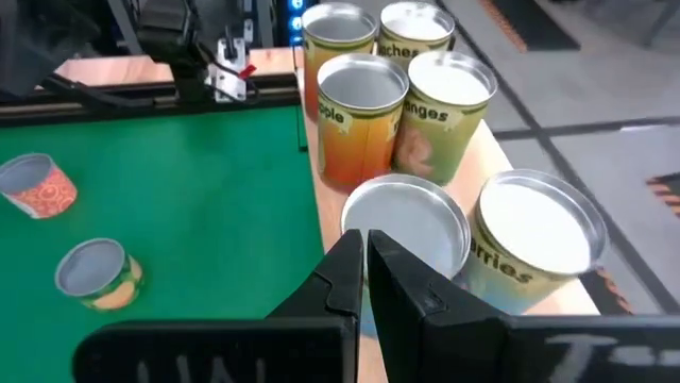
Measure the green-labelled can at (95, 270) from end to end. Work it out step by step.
Real size ≈ 8.0 cm
Edge pixels: (67, 255), (137, 293)
Apparent size = sqrt((137 - 67)^2 + (293 - 255)^2) = 80 px
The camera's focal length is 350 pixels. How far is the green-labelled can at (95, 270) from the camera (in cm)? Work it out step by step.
Depth = focal length * real size / apparent size = 350 * 8.0 / 80 = 35.0 cm
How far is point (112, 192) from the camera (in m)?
0.478
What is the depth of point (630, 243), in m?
1.420
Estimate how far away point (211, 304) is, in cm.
39.0
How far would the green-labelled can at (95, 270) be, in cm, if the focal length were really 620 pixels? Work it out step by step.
Depth = focal length * real size / apparent size = 620 * 8.0 / 80 = 62.0 cm
